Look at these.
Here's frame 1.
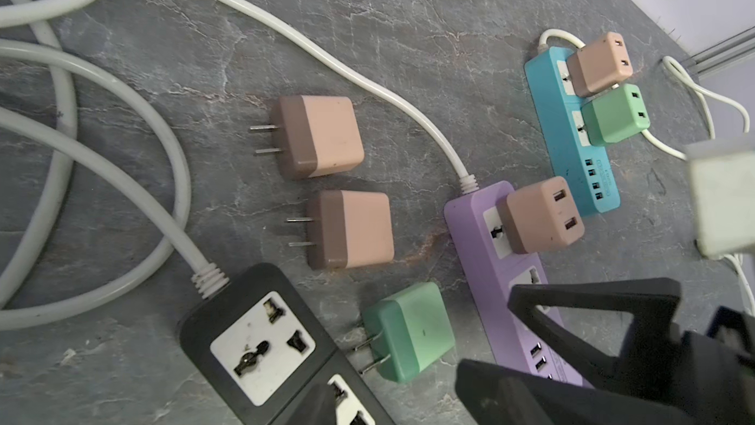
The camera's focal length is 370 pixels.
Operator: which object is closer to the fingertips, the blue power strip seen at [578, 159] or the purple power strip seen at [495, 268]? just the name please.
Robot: purple power strip
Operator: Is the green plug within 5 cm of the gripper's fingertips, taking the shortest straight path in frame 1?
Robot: No
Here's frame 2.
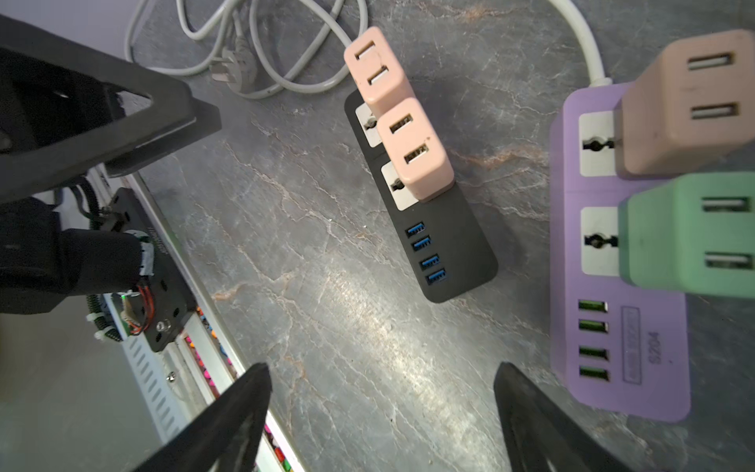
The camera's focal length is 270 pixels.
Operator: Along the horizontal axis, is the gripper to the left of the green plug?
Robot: Yes
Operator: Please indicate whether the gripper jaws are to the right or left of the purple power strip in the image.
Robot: left
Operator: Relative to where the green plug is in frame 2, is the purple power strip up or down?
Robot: down
